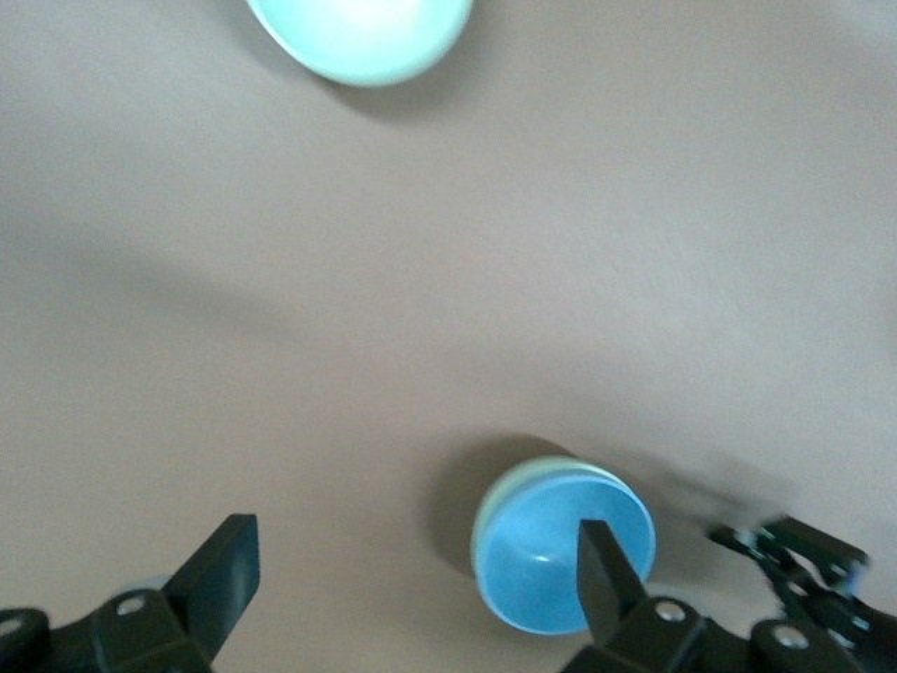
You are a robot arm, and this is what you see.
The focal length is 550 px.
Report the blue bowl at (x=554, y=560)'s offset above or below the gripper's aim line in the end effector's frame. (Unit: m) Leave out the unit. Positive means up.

-0.144

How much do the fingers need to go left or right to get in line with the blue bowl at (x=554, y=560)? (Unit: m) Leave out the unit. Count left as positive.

-0.094

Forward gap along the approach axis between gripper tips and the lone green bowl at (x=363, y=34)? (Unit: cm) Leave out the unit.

21.0

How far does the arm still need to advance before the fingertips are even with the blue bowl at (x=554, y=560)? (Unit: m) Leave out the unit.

0.276

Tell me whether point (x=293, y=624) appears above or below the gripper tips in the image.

below

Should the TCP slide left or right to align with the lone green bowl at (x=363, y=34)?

left

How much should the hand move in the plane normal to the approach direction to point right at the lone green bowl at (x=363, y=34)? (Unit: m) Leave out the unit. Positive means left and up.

[0.048, 0.246]

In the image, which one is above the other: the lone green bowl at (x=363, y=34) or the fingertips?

the lone green bowl at (x=363, y=34)

